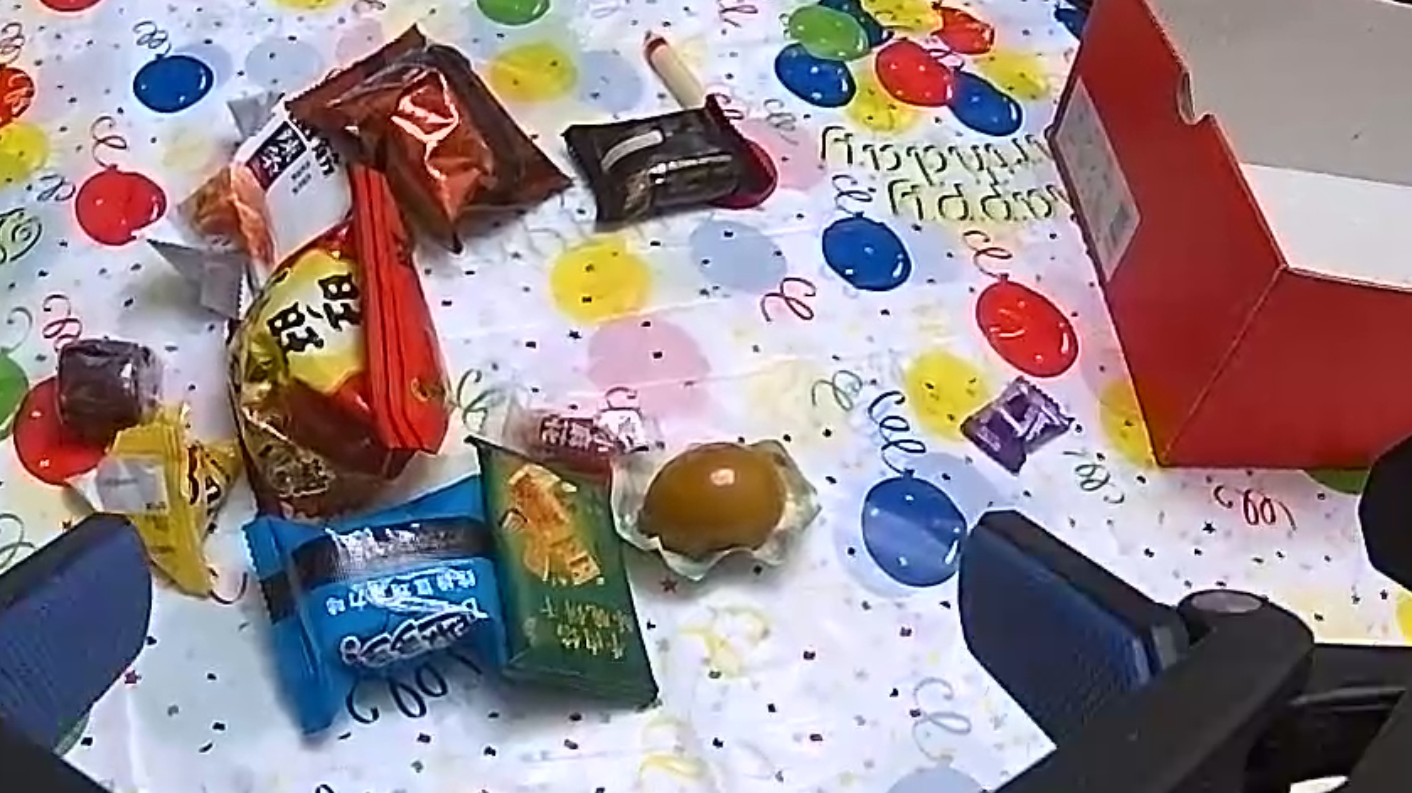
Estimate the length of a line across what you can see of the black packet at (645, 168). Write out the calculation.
Actual size ≈ 7.1 cm
Edge pixels: (584, 177), (749, 154)
Apparent size = √((749 - 584)² + (177 - 154)²) = 167 px
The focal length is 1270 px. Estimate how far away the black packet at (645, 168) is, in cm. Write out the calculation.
Distance = focal length · actual size / apparent size = 1270 · 7.1 / 167 = 54.0 cm
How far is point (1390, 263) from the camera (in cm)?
55.1
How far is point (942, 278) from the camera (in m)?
0.52
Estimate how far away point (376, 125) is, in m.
0.49
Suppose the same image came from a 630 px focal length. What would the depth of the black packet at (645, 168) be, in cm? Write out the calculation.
Distance = focal length · actual size / apparent size = 630 · 7.1 / 167 = 26.8 cm
